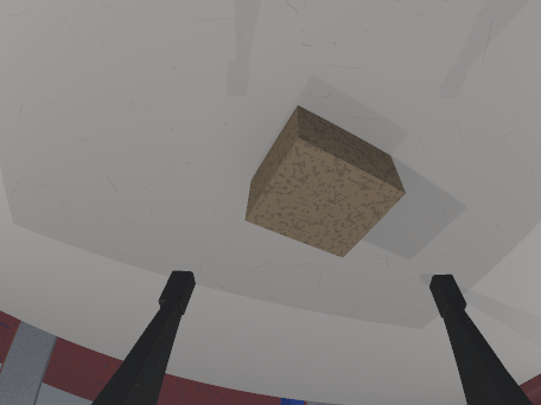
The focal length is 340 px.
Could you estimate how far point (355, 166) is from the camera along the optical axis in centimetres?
15.8

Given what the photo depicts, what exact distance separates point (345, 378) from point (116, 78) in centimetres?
44.9

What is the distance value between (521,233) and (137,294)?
1.151ft

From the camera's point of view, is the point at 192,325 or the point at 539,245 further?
the point at 192,325

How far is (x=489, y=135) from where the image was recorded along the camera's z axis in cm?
17.8

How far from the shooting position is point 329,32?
150mm

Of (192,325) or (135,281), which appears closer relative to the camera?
(135,281)

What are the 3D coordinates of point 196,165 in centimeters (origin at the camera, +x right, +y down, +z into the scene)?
(-4.5, -2.3, 20.6)

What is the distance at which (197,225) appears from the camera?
0.240 m

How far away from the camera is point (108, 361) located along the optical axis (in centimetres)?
226.4

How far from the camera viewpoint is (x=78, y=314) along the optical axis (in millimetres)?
351

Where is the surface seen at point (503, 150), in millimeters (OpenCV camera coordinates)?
(149, -34, 184)

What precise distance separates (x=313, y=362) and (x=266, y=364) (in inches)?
2.33

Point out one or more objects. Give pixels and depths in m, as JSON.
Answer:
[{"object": "box", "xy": [322, 185], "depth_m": 0.165}]

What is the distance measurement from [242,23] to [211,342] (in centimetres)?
32.9

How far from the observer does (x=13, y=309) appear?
0.373 m

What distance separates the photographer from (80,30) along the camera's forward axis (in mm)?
151
